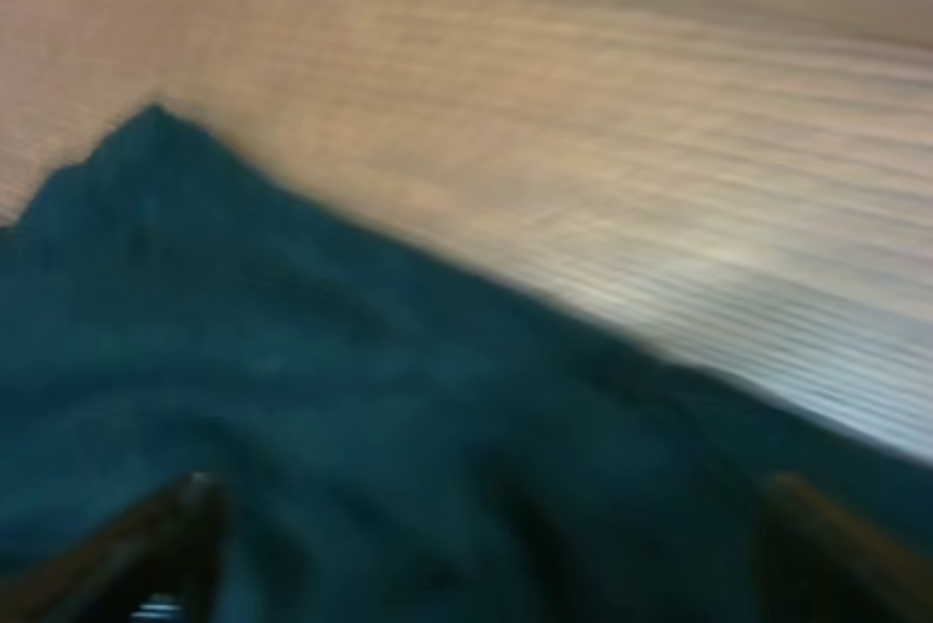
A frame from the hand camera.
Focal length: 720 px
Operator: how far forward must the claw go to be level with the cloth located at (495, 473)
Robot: 3.2 in along the approach axis.
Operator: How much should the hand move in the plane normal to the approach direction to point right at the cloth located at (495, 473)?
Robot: Move 0.1 in right and 2.6 in down.
